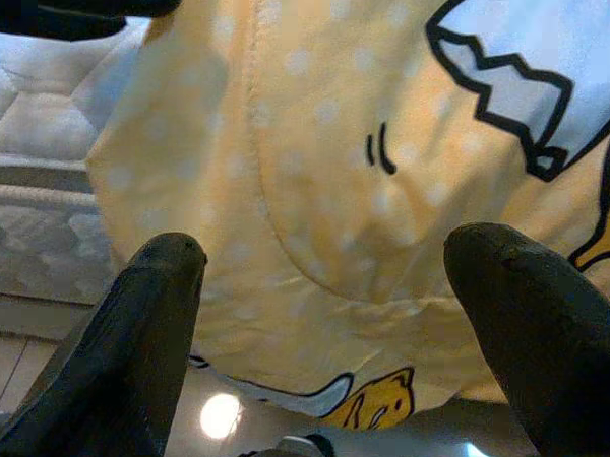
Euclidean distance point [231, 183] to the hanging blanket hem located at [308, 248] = 52 millimeters
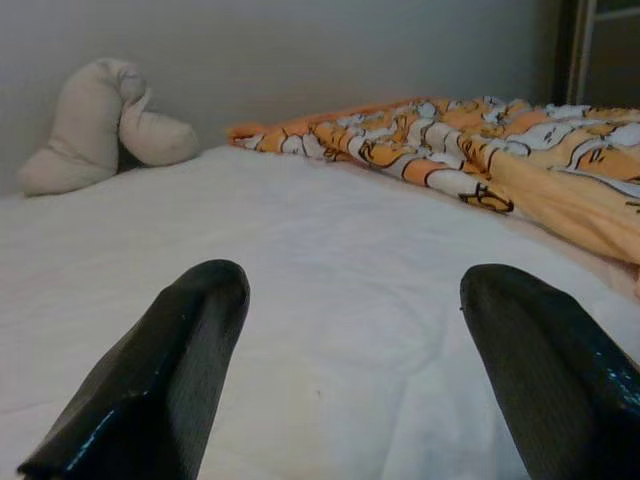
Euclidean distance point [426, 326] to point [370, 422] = 111 millimeters
